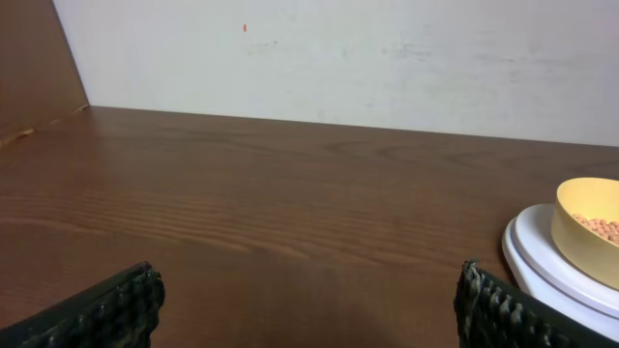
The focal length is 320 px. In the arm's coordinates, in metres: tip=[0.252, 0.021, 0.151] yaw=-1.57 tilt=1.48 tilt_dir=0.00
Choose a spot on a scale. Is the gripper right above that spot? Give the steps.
Scale: pixel (561, 261)
Where the gripper would land: below the image
Offset right in the image ≈ 0.224 m
Offset up in the image ≈ 0.132 m
Image right, in the arm's axes = (cos(yaw), sin(yaw)) = (cos(-1.57), sin(-1.57)) = (0.001, -1.000)
Image up, in the arm's axes = (-sin(yaw), cos(yaw)) = (1.000, 0.001)
Move = offset right · image right + offset up · image up = 0.224 · (0.001, -1.000) + 0.132 · (1.000, 0.001) = (0.132, -0.224) m
Target = tip + move = (0.252, 0.021) + (0.132, -0.224) = (0.384, -0.203) m
Length of the move = √(0.132² + (-0.224)²) = 0.260 m
Lined up (within 0.02 m)? 0.260 ≥ 0.02, so no
